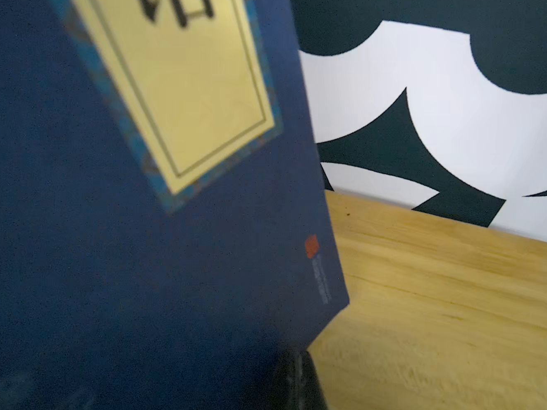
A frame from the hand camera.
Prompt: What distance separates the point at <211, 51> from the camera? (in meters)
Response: 0.06 m.

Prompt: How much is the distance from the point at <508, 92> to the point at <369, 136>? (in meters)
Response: 0.11 m.

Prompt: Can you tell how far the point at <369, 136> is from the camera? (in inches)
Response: 10 in.

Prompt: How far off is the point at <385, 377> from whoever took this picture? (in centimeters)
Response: 10 cm.

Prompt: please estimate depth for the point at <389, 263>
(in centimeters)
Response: 14 cm.

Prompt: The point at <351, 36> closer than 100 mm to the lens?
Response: No.

